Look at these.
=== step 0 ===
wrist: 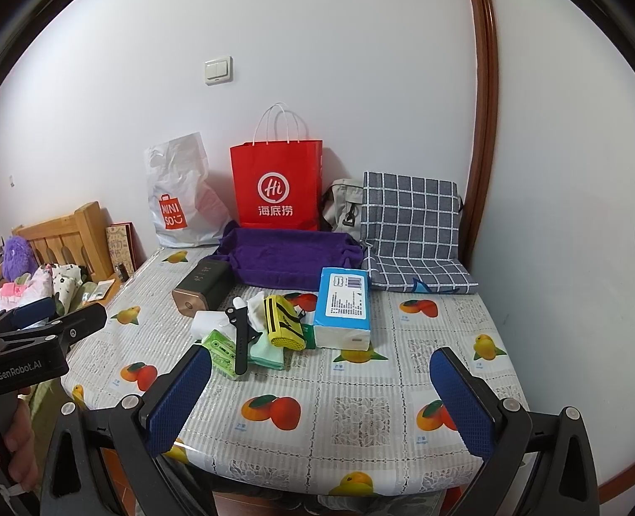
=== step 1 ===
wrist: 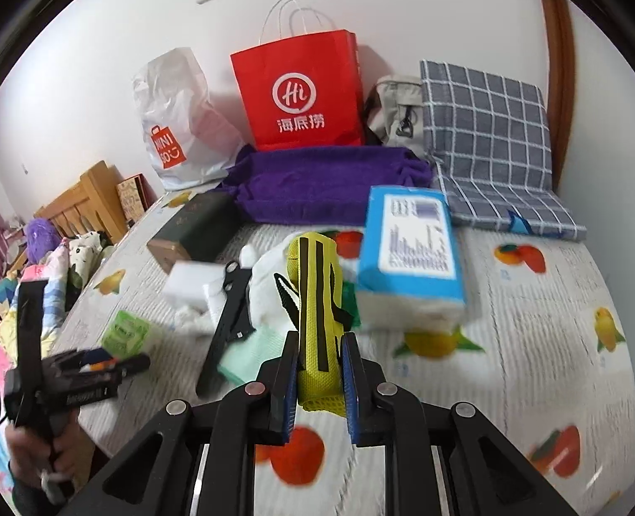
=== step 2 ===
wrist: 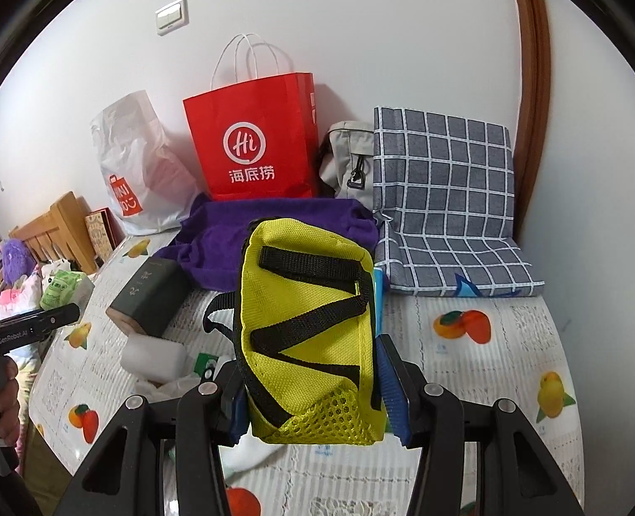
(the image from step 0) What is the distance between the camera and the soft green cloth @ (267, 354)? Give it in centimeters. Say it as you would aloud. thirty-six centimetres
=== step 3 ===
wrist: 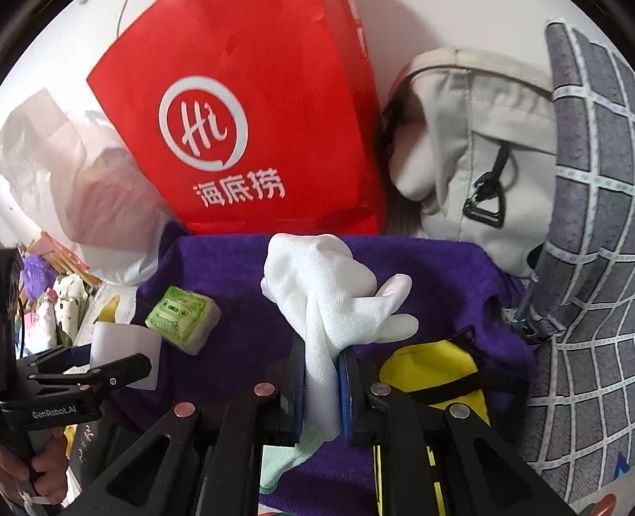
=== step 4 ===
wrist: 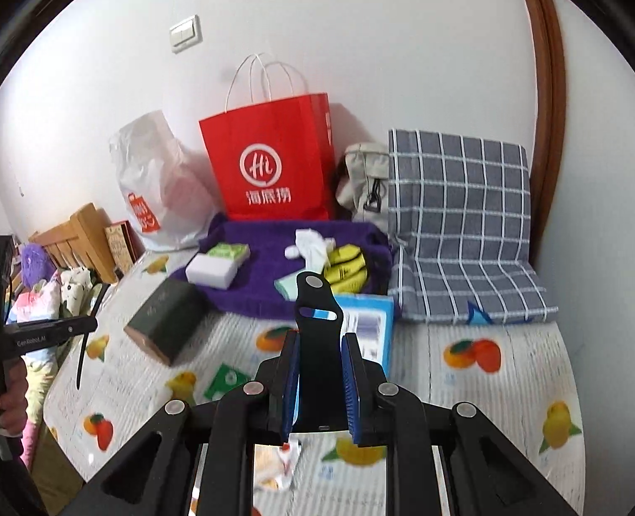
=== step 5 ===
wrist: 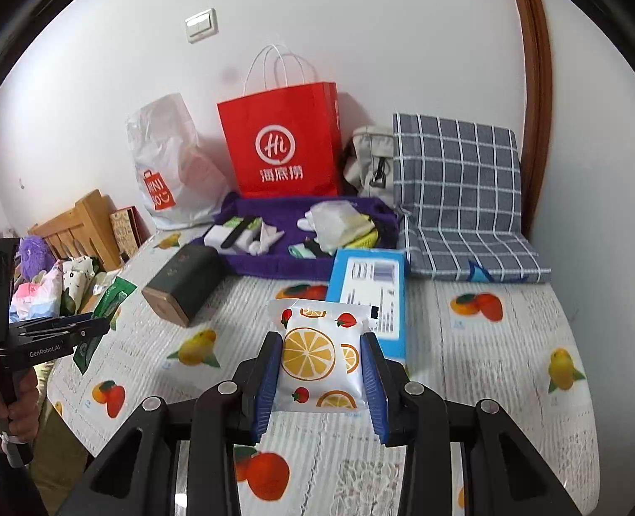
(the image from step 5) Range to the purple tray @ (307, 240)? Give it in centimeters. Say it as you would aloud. forty-six centimetres
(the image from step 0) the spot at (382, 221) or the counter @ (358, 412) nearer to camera the counter @ (358, 412)
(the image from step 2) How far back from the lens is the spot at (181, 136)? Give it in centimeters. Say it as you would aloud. fifty-four centimetres
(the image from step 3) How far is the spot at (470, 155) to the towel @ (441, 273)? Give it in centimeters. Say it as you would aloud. nine centimetres
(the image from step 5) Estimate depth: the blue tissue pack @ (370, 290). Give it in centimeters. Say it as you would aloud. twenty-eight centimetres
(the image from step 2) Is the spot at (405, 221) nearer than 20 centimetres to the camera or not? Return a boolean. false
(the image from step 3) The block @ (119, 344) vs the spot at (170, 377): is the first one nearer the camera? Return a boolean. true
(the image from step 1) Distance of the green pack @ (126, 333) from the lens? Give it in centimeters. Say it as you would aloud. twenty-one centimetres
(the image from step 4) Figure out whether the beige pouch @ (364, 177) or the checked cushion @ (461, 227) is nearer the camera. the checked cushion
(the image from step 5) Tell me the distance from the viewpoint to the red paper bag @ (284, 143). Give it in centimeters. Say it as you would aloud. forty-eight centimetres
